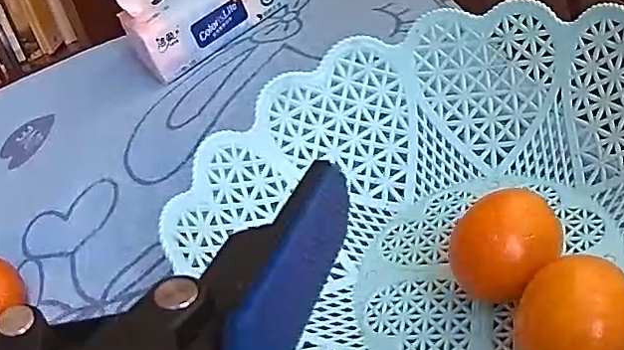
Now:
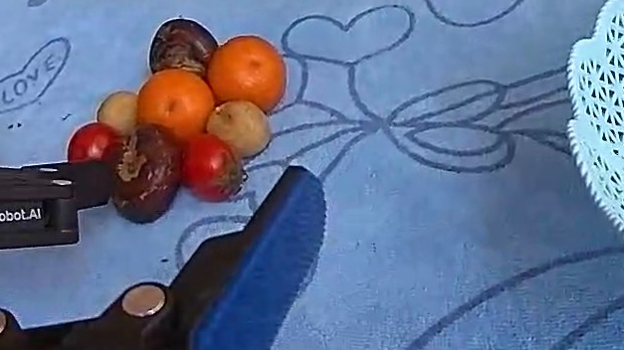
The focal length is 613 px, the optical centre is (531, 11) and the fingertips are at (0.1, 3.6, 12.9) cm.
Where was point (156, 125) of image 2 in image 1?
out of view
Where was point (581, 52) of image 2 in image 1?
[175, 208]
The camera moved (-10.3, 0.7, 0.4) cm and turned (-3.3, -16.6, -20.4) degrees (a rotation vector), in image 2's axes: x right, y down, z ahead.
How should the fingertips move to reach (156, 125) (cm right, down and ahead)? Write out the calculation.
Match in image 1: out of view, so can't triangulate
Depth ≈ 22.5 cm
Right of the camera ≈ -16.2 cm
Down from the camera ≈ 4.9 cm
From the fingertips = (right, down, depth) - fingertips = (-16.2, 4.9, 22.5) - (0.1, 3.6, 12.9) = (-16.3, 1.3, 9.6) cm
Would the fingertips close on that exact spot? no
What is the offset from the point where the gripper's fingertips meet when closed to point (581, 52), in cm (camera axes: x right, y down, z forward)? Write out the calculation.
Match in image 1: (175, 208)
Lens distortion: too large to triangulate
Depth ≈ 21.6 cm
Right of the camera = (x - centre x) * depth / focal length = (581 - 531) * 21.6 / 613 = 1.8 cm
Down from the camera = (y - centre y) * depth / focal length = (52 - 11) * 21.6 / 613 = 1.4 cm
From the fingertips = (right, down, depth) - fingertips = (1.8, 1.4, 21.6) - (0.1, 3.6, 12.9) = (1.7, -2.2, 8.7) cm
Would the fingertips close on that exact spot? no
